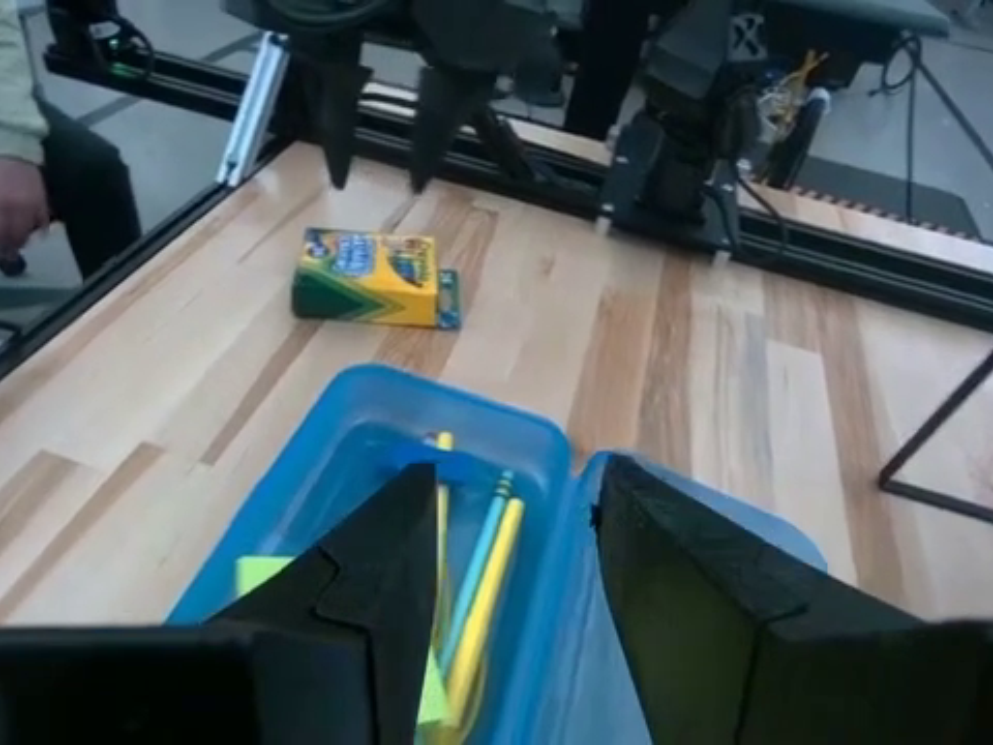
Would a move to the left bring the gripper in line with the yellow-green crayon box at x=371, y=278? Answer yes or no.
Yes.
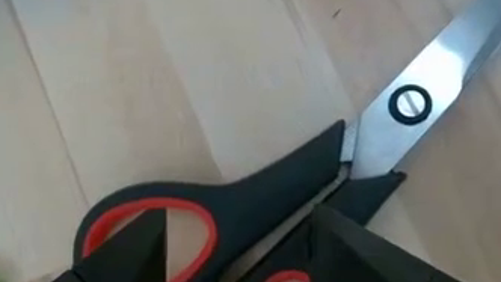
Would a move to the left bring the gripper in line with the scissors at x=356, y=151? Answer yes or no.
No.
